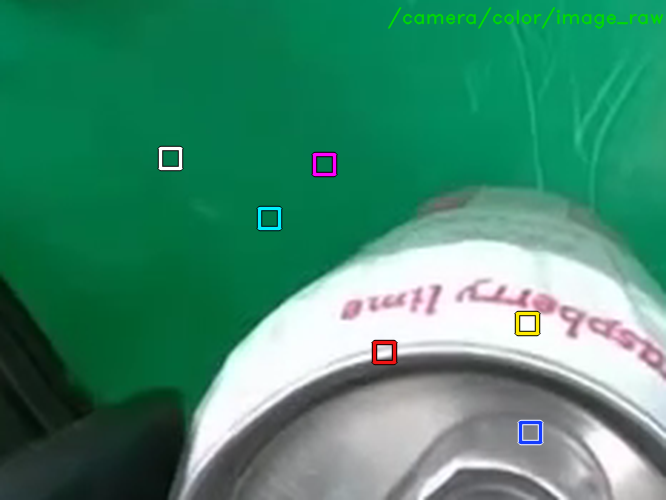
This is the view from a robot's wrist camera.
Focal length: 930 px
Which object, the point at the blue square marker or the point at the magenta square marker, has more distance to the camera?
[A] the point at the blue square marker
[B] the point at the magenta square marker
[B] the point at the magenta square marker

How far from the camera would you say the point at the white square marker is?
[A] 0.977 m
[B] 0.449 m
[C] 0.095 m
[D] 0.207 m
[D] 0.207 m

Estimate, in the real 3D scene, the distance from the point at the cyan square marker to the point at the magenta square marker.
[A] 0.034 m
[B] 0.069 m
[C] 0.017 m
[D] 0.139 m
[C] 0.017 m

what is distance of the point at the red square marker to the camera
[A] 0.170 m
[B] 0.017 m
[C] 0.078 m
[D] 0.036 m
[C] 0.078 m

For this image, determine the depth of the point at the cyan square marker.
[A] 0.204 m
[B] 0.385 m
[A] 0.204 m

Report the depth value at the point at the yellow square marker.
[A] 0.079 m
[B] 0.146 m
[A] 0.079 m

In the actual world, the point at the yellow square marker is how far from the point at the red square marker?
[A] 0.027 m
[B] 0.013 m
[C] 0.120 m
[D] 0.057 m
[B] 0.013 m

